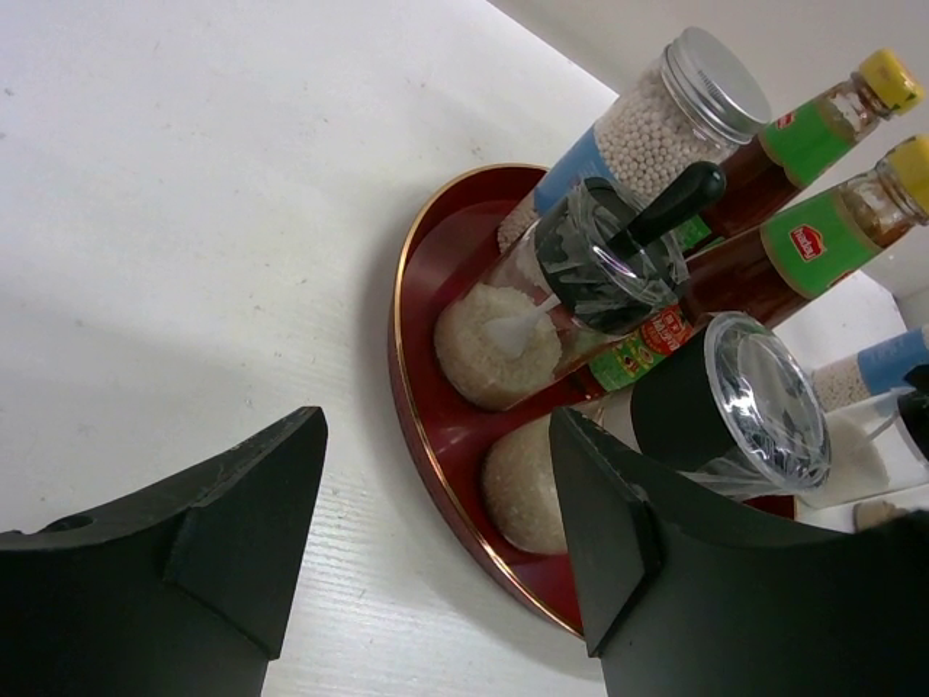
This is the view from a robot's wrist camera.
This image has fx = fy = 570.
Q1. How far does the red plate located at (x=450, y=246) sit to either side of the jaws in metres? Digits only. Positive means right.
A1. 0.003

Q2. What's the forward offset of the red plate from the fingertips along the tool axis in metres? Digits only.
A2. 0.176

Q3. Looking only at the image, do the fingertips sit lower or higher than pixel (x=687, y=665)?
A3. higher

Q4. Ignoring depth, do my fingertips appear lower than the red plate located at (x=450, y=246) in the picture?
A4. yes

